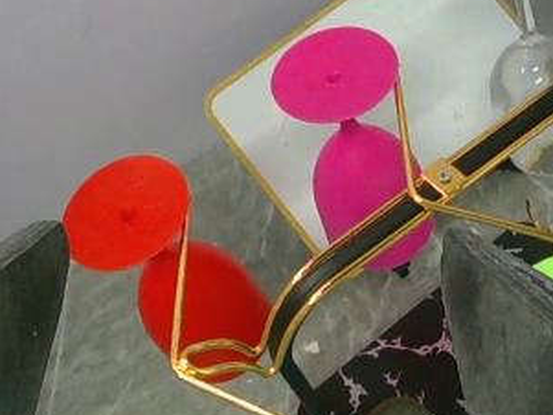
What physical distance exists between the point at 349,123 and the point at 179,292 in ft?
0.545

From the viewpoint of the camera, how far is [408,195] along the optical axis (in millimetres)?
371

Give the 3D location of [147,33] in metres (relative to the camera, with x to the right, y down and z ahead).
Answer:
(-0.122, -0.164, 0.668)

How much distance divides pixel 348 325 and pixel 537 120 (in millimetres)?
319

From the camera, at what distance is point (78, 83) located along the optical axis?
68.0 cm

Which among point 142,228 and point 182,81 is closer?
point 142,228

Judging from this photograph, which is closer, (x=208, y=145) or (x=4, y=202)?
(x=4, y=202)

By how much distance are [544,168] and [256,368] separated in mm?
416

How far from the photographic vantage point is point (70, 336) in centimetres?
72.6

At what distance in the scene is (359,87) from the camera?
409 mm

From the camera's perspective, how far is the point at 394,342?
2.004 feet

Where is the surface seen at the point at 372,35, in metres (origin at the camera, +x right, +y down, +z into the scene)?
(0.057, -0.103, 0.426)

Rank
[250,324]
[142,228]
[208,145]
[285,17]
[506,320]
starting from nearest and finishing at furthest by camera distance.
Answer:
1. [506,320]
2. [142,228]
3. [250,324]
4. [285,17]
5. [208,145]

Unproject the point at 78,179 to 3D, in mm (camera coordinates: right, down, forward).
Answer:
(-213, -31, 767)

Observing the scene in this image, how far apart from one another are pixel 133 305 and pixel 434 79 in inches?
14.46

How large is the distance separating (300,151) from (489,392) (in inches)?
21.03

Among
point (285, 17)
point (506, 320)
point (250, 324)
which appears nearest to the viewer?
point (506, 320)

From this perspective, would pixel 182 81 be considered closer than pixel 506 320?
No

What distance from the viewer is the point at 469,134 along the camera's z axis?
66.9 centimetres

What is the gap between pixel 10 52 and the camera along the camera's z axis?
625 mm

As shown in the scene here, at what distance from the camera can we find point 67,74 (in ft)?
2.183

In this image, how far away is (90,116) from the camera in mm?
714

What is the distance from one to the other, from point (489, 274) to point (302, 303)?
245 mm
